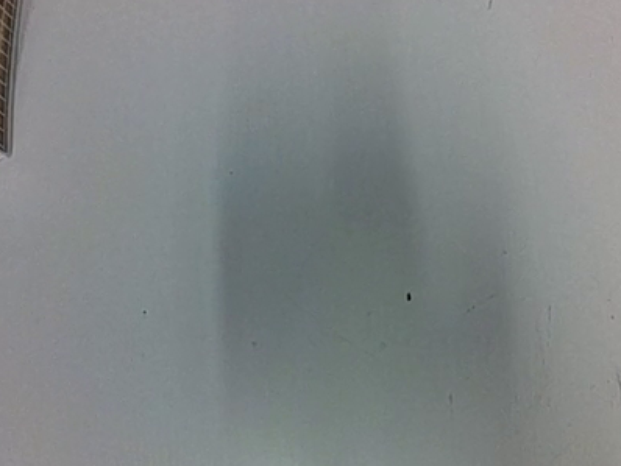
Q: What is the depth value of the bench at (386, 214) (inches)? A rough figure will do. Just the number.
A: 12
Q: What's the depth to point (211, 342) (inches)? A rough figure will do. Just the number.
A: 11
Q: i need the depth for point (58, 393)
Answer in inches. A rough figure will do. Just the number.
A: 11
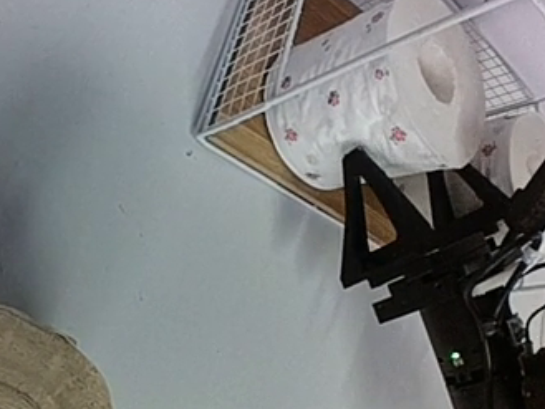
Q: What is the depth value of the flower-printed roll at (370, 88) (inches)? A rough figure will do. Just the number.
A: 12
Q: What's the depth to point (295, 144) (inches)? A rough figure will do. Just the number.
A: 15
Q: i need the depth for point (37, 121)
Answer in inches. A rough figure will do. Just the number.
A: 12
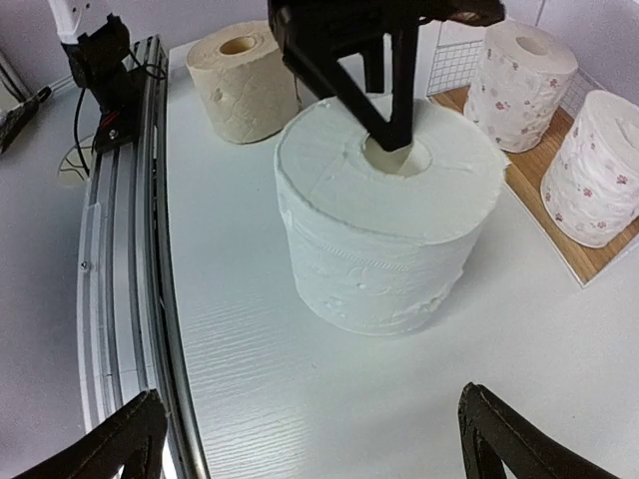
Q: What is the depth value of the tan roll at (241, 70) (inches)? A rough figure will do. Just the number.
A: 12
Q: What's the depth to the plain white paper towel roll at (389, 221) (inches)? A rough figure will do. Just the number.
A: 5
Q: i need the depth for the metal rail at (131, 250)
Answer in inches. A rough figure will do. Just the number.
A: 13
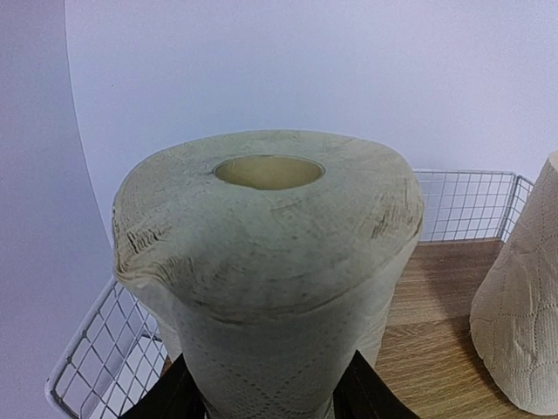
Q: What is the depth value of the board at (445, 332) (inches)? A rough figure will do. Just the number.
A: 6
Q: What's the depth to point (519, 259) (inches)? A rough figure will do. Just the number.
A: 4
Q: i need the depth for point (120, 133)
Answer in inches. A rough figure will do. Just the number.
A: 17
